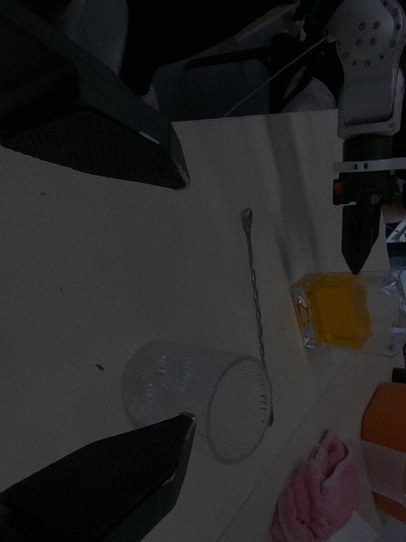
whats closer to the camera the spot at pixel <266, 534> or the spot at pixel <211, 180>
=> spot at pixel <211, 180>
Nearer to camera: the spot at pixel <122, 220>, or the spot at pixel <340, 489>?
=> spot at pixel <122, 220>
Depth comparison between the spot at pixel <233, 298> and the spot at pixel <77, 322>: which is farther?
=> spot at pixel <233, 298>
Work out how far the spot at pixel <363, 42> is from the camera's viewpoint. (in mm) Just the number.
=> 289
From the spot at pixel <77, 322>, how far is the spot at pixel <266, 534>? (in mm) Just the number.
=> 346
